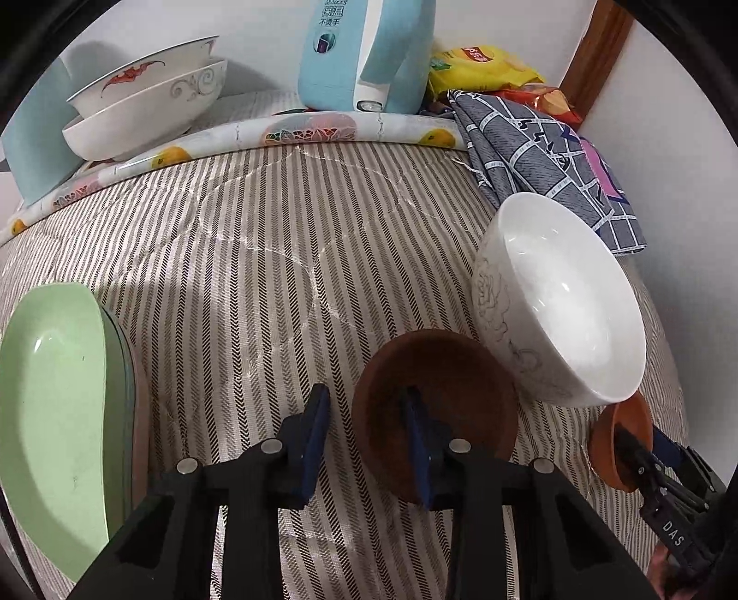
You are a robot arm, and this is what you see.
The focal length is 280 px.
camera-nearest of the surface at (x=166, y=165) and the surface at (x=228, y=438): the surface at (x=228, y=438)
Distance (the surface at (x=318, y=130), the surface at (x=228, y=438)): 23 cm
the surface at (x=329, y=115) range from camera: 19 cm
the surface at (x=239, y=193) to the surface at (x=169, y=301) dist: 9 cm
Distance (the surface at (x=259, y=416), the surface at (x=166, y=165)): 23 cm
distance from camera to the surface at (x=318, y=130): 20 cm
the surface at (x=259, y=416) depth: 12 cm
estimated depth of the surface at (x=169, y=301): 13 cm
